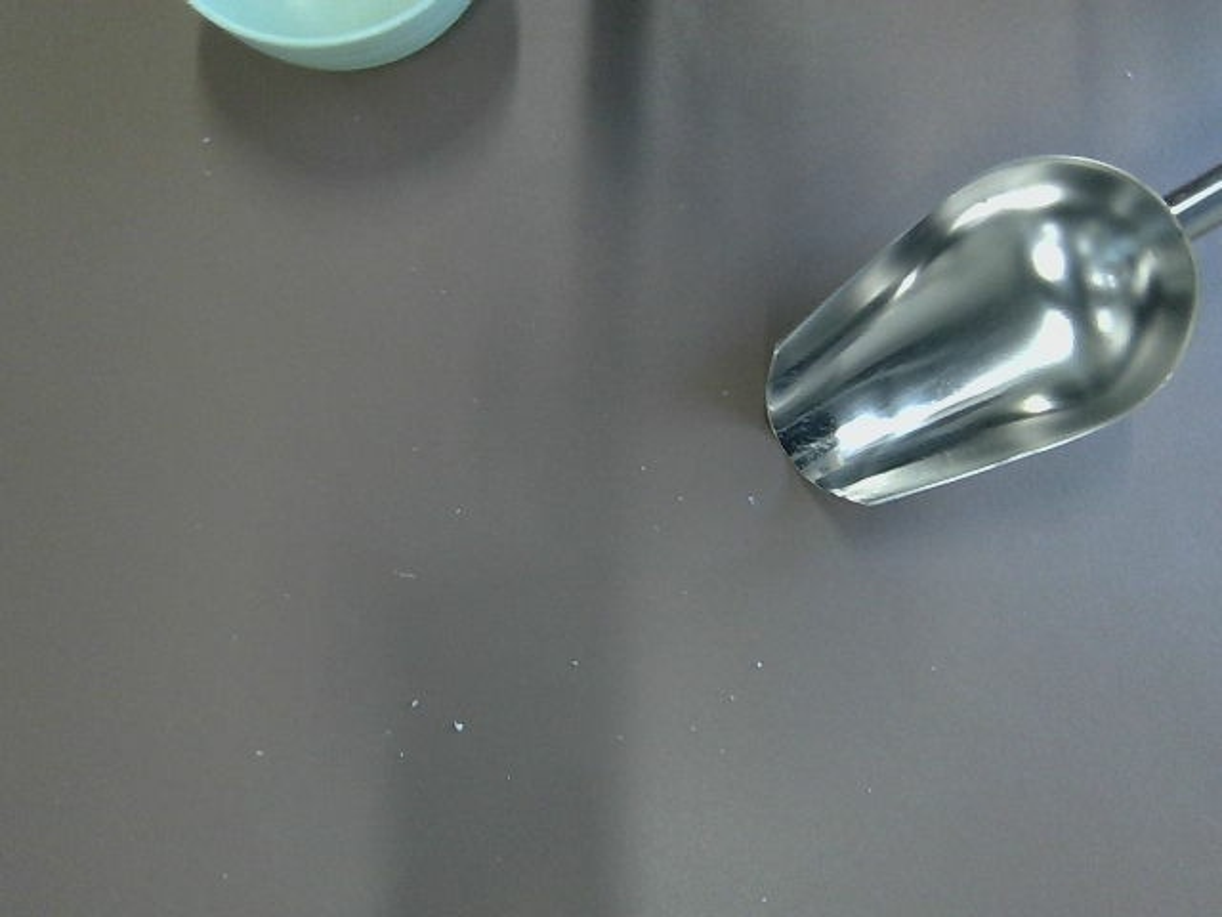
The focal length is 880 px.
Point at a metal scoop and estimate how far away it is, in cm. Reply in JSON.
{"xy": [984, 327], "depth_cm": 31.8}
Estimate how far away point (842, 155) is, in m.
0.352
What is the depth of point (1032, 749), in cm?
33.1
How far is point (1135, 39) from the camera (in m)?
0.349
